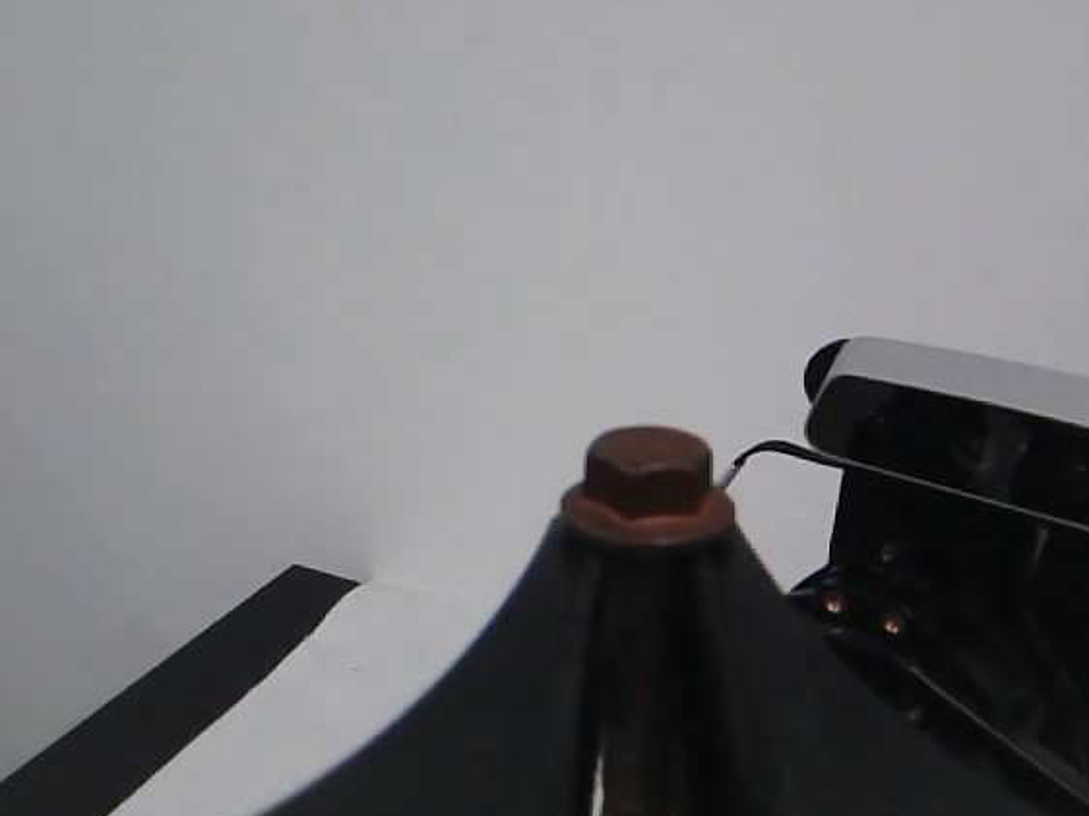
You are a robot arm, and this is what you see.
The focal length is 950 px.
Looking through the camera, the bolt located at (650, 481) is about 4in away.
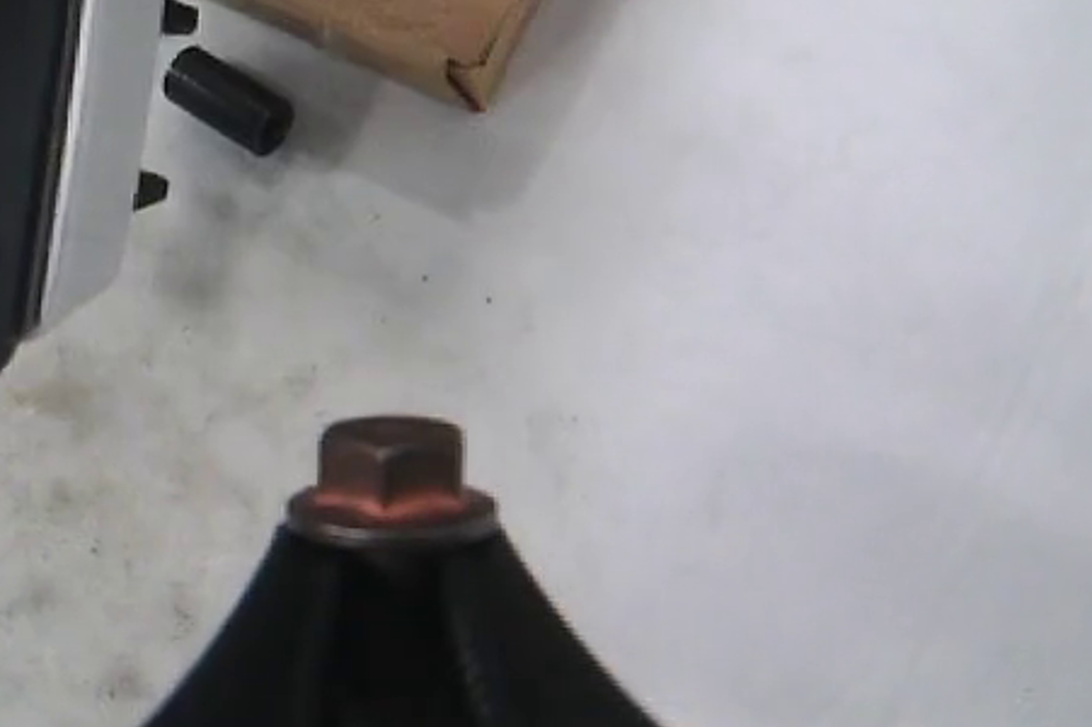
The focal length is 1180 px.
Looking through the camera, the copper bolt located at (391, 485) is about 4in away.
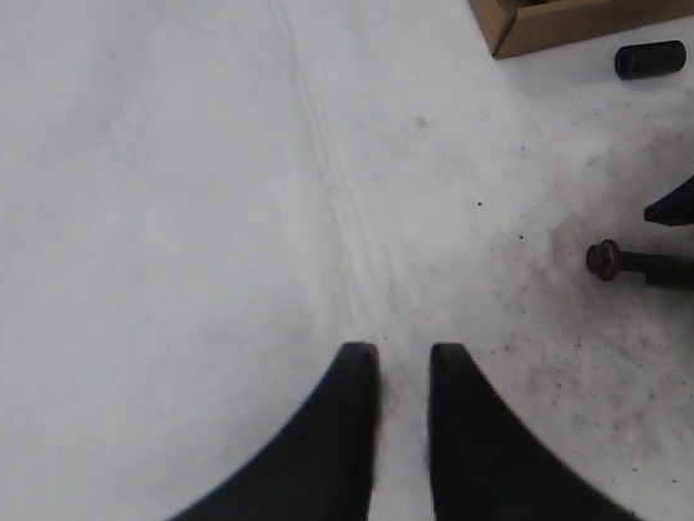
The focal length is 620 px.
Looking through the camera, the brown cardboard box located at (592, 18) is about 14in away.
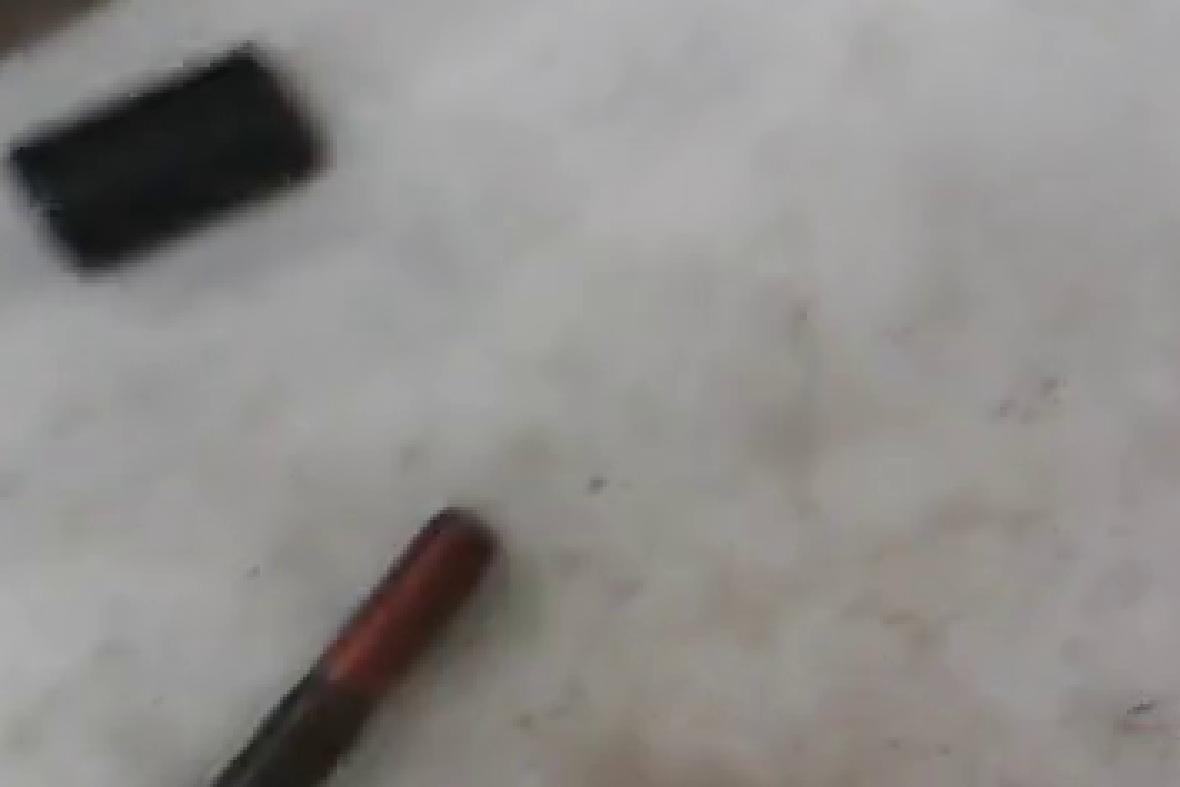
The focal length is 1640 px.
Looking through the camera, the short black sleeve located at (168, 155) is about 8in away.
